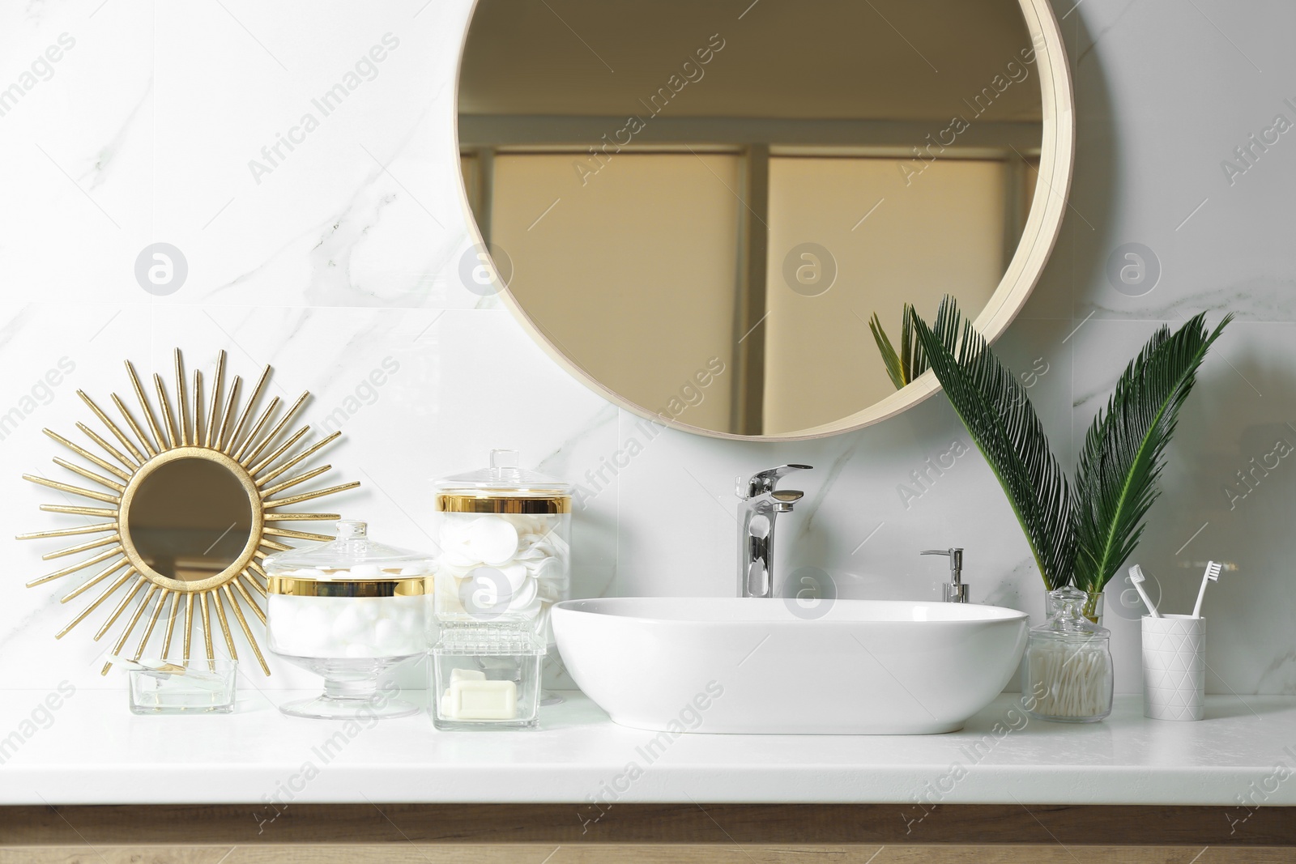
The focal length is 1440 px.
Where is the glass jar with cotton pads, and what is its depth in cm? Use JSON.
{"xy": [349, 619], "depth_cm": 139.1}
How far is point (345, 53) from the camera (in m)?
1.572
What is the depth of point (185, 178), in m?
1.561
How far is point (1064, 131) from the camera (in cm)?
158.4
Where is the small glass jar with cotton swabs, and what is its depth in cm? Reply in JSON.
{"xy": [1068, 663], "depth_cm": 142.3}
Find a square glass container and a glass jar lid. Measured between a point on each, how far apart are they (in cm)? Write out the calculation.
Square glass container: at (486, 678), depth ≈ 133.1 cm
Glass jar lid: at (350, 559), depth ≈ 141.2 cm
Gap across the image ≈ 17.6 cm
Depth gap = 141.2 - 133.1 = 8.1 cm
Total distance = √(gap across the image² + depth gap²) = √(17.6² + 8.1²) = 19.4 cm
